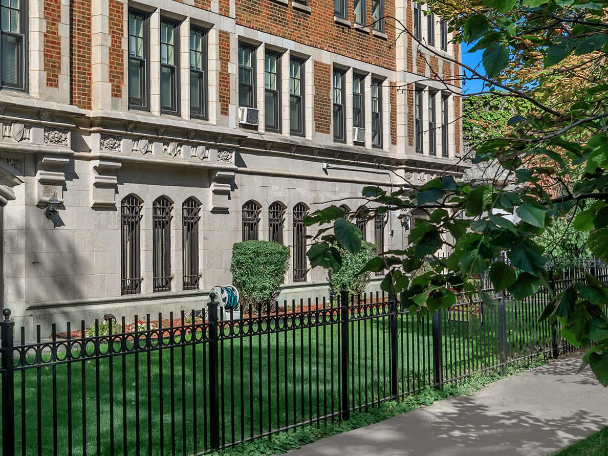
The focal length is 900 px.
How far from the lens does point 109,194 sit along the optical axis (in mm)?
17997

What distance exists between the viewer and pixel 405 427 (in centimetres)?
996

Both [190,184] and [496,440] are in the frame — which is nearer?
[496,440]

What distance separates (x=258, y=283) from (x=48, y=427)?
12066mm

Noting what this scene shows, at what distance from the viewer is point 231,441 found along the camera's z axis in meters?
8.56

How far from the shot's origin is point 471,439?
9538mm

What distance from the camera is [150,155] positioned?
62.5 feet

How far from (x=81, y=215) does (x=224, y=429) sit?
31.5 feet

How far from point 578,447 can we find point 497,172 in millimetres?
5049

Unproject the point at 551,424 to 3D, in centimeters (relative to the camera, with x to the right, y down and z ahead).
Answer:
(272, 217, 1042)

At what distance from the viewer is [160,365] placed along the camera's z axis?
7.22 m

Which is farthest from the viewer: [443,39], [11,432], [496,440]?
[443,39]

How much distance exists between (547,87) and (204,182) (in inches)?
474

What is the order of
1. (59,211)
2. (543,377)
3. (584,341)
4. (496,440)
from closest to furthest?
(584,341), (496,440), (543,377), (59,211)

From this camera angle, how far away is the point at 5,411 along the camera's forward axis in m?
6.36

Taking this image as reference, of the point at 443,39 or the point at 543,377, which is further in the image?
the point at 443,39

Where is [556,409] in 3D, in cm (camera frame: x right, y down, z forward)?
(299, 218, 1129)

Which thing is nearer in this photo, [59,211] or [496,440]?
[496,440]

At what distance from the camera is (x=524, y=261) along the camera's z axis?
3.40 meters

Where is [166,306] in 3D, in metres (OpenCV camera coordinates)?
(-3.06, 1.74, 19.80)

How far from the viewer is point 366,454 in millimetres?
8743

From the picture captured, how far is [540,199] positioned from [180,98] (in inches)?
668

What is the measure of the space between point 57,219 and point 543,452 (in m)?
10.8
